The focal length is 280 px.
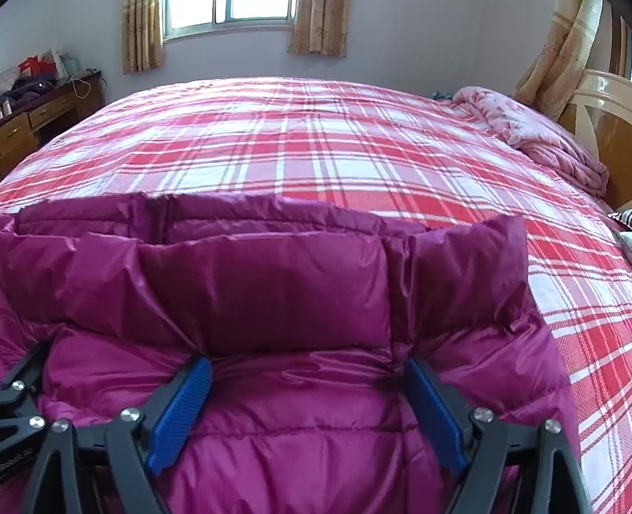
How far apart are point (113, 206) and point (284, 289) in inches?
4.97

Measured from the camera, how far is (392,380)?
0.114 meters

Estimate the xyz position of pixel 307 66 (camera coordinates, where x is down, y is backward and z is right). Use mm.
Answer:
(-1285, -1519, -47)

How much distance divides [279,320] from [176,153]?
0.973 ft

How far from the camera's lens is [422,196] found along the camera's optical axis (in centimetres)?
26.0

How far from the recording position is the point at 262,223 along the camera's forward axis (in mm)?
144

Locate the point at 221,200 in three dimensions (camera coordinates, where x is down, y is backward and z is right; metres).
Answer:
(-0.031, -0.143, -0.051)

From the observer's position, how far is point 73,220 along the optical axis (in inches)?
5.26

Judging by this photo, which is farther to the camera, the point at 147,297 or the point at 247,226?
the point at 247,226

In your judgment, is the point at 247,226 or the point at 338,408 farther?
the point at 247,226

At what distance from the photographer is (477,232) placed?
4.84 inches

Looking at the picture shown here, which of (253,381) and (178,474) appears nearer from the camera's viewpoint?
(178,474)

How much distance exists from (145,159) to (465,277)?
373mm

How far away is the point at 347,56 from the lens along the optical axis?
1452 mm

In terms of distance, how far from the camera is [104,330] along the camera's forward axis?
106mm

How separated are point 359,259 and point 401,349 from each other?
0.159 feet

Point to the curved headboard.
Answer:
[619,129]

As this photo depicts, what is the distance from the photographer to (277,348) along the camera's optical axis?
0.389 ft
